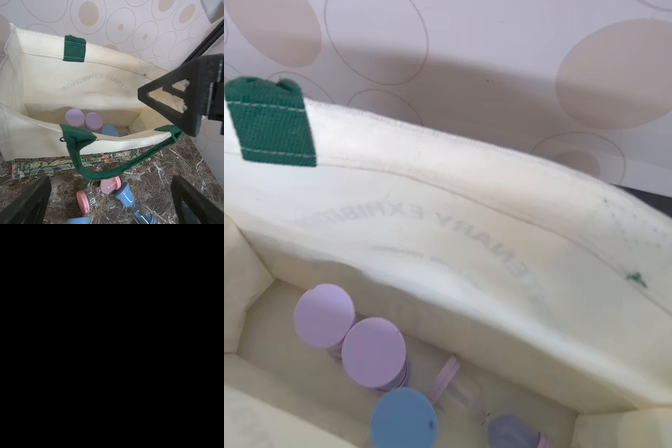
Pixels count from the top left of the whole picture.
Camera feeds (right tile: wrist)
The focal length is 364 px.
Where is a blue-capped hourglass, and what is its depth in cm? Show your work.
Position in the image: (404, 434)
Endpoints: (371, 413), (436, 441)
Span in pixels = √((436 - 371)² + (441 - 413)²) = 71 px
True span ≈ 4.3 cm
Depth = focal length × true span / span in pixels = 364 × 4.3 / 71 = 22.0 cm
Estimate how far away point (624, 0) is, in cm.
25.5
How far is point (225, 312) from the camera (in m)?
0.307
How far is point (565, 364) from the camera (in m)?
0.243
